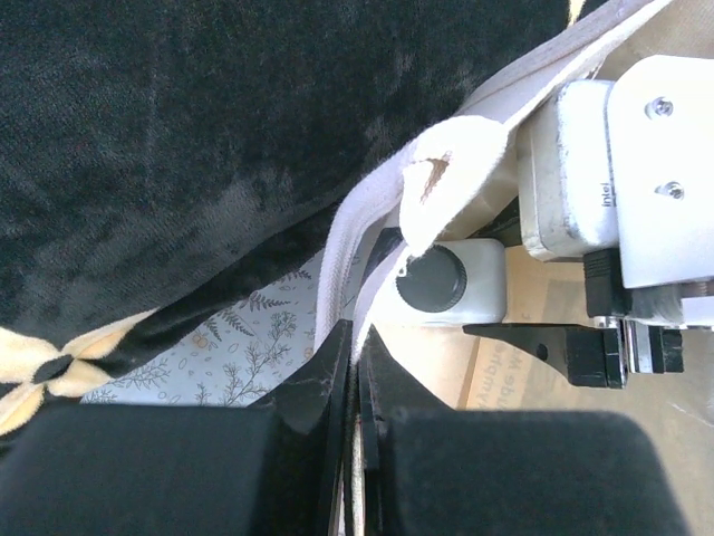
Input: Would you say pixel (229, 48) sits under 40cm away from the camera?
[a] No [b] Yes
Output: [b]
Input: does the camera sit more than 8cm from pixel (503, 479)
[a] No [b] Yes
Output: [a]
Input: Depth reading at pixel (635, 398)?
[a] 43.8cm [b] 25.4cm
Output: [b]
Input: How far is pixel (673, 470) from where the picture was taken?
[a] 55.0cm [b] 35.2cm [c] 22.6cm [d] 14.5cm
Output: [c]
